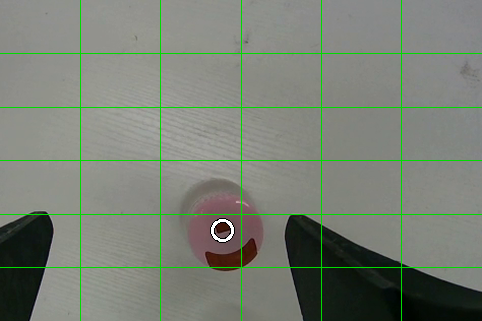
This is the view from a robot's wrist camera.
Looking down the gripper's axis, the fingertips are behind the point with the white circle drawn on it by 45 mm.
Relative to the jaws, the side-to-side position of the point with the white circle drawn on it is 28 mm right.
